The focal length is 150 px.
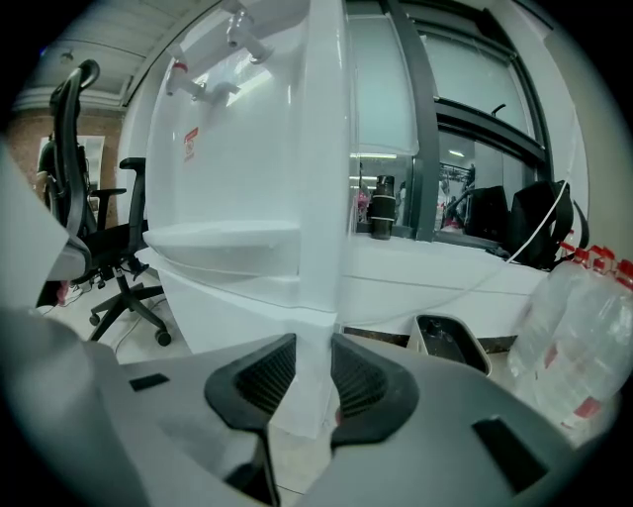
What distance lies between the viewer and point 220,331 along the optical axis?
0.128 meters

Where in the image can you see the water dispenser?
[238,179]

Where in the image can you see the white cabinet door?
[313,397]

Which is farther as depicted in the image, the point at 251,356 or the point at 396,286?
the point at 396,286

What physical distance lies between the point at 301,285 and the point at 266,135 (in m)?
0.135

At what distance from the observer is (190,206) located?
145 mm

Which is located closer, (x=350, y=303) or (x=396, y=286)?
(x=396, y=286)

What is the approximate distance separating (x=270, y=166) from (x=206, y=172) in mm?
86

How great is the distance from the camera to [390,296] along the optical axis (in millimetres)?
419

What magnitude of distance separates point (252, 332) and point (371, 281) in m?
0.382

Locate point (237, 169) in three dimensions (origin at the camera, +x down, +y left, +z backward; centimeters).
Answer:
(-8.3, 7.4, -12.0)

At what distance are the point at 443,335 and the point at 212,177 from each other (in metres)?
0.641

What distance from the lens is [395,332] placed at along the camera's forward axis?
0.437m

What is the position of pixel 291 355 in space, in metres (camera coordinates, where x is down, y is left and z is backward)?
(0.071, 0.018, -0.096)

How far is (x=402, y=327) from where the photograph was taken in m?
0.427

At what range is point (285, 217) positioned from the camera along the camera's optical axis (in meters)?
0.115

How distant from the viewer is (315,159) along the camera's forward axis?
0.088m

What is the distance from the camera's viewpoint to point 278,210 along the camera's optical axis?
0.117 m

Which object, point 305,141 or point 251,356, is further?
point 305,141
